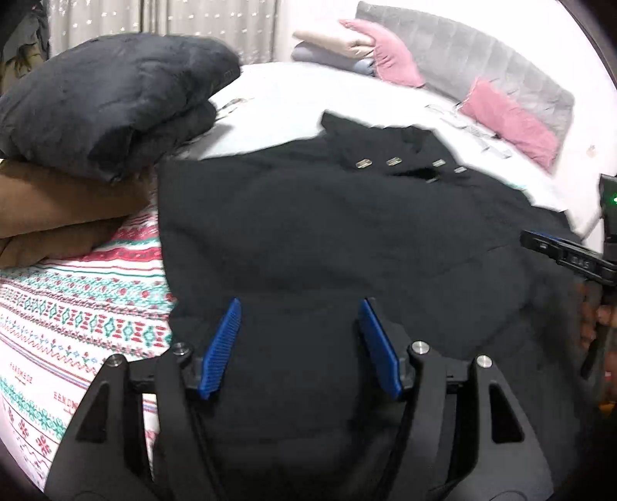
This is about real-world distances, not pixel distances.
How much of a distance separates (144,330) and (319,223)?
142mm

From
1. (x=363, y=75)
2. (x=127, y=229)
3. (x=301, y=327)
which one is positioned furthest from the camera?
(x=363, y=75)

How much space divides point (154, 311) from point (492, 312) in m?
0.25

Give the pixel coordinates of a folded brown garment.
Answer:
(58, 208)

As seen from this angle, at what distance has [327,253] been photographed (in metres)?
0.15

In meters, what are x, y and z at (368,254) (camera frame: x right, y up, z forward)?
(0.045, -0.007, 0.159)

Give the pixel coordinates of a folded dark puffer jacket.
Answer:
[108,104]

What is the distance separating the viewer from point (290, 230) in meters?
0.16

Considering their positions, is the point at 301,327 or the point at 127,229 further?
the point at 127,229

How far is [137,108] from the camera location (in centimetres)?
13.7

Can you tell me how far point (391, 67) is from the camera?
101.2 cm

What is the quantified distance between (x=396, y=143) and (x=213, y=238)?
0.29 m

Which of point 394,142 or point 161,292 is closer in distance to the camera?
point 161,292

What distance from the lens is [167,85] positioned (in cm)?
16.2

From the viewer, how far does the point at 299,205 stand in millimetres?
173

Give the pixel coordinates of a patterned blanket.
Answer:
(77, 316)

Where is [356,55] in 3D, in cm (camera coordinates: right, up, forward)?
(29.6, 104.4, 95.9)

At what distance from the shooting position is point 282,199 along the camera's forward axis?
174 mm

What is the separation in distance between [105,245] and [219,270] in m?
0.12

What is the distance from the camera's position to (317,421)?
89 mm
